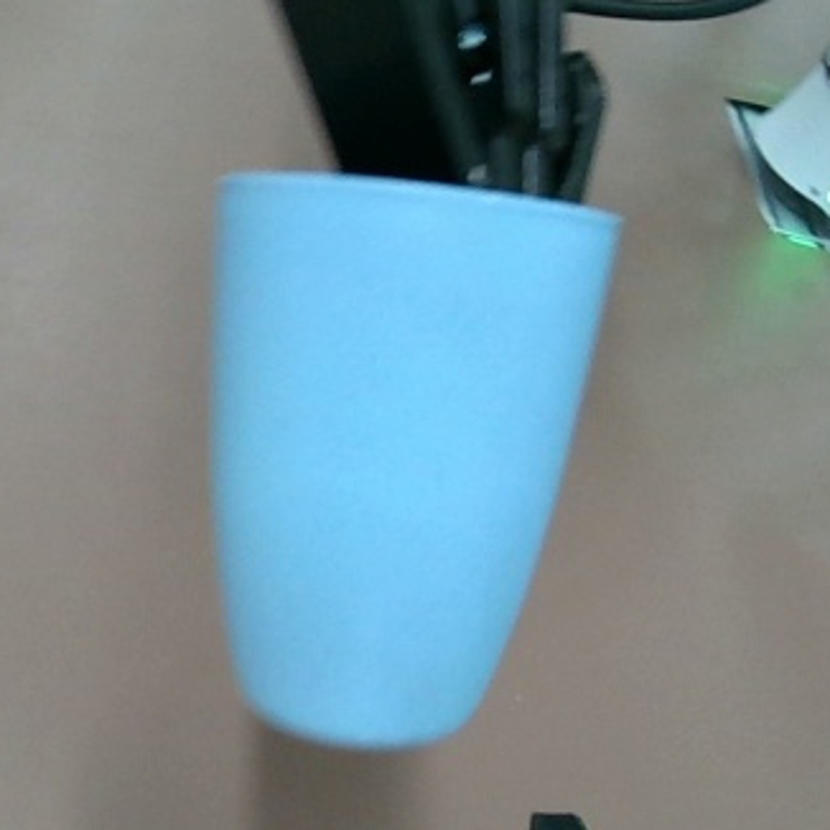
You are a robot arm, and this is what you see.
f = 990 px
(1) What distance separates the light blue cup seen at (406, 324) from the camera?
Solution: ~17.1 cm.
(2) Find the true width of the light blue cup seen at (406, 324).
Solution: ~6.9 cm.
